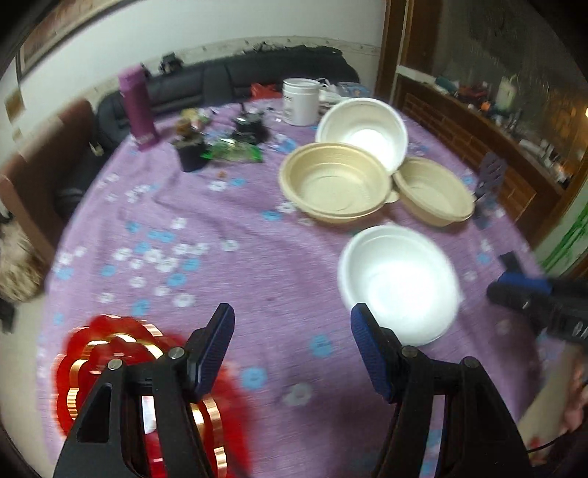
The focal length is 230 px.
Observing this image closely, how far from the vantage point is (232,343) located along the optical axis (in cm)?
19.4

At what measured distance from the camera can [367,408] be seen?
0.515ft

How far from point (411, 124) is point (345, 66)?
1112 mm

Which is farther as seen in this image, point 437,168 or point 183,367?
point 437,168

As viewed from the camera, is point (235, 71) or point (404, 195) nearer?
point (404, 195)

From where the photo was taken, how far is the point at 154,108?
39.40 inches

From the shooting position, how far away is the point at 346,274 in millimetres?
193

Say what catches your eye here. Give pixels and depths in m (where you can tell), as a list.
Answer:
- counter (257,257): 0.255 m
- red plates (110,353)
- purple flowered tablecloth (220,228): 0.278 m

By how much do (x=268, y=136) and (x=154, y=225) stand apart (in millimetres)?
279

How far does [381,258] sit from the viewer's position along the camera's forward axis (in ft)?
0.776

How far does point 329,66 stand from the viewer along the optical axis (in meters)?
1.133

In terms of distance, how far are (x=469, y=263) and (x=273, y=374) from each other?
29.7 centimetres

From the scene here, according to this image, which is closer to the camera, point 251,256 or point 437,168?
point 251,256

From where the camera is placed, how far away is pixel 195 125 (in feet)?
1.454

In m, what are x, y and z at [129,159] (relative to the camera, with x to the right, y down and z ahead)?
(-0.386, -0.208, 0.401)

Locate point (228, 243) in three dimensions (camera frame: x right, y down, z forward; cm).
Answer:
(-7.8, -0.5, 26.5)

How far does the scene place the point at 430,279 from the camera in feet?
0.714

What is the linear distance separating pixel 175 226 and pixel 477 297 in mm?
421
